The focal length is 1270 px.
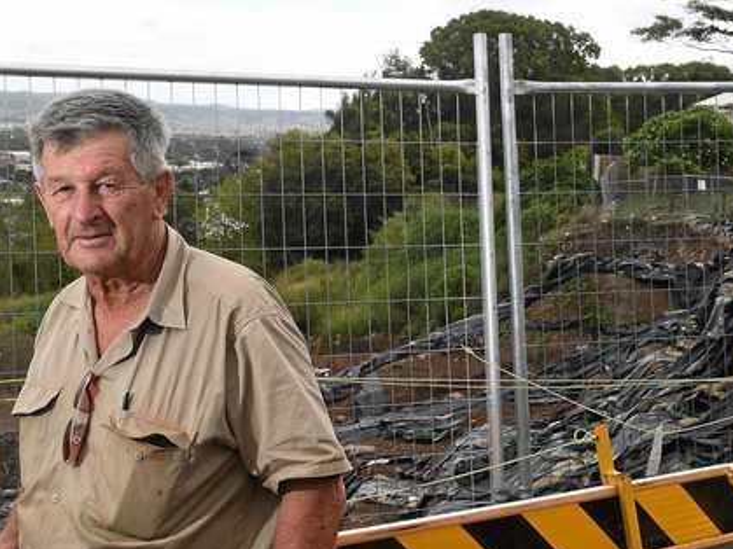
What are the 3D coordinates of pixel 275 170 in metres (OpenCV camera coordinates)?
(-0.32, -0.37, 4.54)

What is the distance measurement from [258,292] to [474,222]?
2.46 meters

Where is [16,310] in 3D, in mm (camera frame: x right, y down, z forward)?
(-1152, 119, 4248)

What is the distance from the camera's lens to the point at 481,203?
4.78m

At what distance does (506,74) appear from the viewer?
482cm

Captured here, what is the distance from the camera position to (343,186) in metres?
4.67

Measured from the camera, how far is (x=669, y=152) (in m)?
5.15

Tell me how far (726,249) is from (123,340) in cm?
343

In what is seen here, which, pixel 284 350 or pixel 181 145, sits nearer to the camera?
pixel 284 350

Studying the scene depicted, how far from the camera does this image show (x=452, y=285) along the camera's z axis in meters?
4.85

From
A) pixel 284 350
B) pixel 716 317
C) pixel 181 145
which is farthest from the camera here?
pixel 716 317

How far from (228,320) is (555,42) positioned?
4502cm

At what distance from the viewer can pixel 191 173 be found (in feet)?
14.6

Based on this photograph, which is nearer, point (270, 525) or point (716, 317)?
point (270, 525)

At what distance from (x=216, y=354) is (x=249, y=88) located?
7.45 feet

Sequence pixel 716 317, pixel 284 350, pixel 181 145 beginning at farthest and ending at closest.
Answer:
pixel 716 317, pixel 181 145, pixel 284 350

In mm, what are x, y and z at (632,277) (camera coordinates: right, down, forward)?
(1086, 10, 5151)

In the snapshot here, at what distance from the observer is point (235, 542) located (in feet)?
8.22

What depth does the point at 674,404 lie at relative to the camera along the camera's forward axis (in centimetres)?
529

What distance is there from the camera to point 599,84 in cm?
491

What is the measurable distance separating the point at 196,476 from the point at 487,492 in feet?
8.38

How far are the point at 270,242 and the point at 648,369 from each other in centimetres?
174

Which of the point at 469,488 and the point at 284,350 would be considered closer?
the point at 284,350
